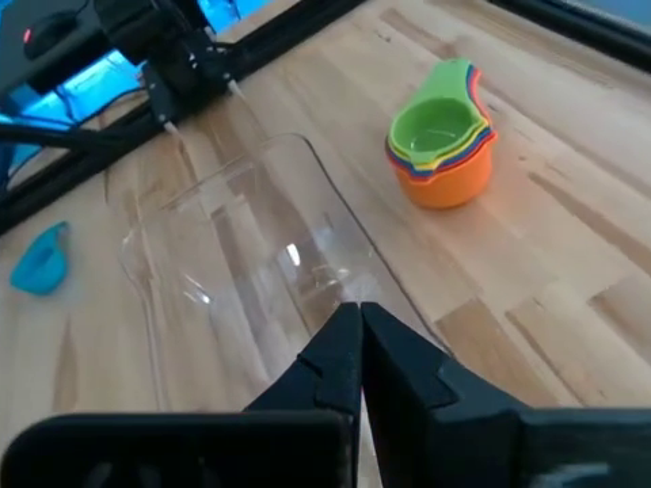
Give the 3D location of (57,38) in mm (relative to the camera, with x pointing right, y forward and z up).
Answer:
(-529, 859, 406)

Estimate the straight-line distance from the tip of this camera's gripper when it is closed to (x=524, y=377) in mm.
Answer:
220

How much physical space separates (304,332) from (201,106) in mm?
409

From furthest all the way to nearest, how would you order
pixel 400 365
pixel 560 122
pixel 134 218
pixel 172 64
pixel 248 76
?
pixel 248 76 → pixel 172 64 → pixel 134 218 → pixel 560 122 → pixel 400 365

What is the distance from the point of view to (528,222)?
1.123 ft

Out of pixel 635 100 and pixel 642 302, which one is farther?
pixel 635 100

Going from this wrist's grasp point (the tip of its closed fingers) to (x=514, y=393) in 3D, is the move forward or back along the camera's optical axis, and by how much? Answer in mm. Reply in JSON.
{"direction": "forward", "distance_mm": 170}

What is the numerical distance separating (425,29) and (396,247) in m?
0.318

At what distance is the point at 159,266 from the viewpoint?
47.4 cm

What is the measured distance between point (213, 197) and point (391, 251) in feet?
0.768

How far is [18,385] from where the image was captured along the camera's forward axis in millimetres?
450

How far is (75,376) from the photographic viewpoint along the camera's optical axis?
1.403 feet

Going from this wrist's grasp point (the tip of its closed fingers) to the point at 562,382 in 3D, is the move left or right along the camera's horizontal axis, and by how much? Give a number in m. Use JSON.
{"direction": "right", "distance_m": 0.137}

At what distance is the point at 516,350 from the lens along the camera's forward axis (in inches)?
11.58

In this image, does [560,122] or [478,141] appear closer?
[478,141]

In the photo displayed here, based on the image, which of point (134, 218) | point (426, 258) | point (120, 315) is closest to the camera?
point (426, 258)

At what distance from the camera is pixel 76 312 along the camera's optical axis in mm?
480

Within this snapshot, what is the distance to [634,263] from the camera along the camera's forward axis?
0.297 metres

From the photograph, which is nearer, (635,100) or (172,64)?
(635,100)

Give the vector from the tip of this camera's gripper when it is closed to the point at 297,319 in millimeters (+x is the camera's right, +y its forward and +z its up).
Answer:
(-33, 262, -44)

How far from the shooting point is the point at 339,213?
42.0 cm

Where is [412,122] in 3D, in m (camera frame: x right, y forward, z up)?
(0.072, 0.366, 0.101)

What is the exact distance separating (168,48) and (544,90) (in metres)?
0.459

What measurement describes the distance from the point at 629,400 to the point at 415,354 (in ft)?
0.825

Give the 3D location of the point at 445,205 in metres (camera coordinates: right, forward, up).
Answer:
(0.100, 0.367, 0.032)

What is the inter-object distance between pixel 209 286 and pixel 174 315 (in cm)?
4.3

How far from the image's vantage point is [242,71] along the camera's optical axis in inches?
24.77
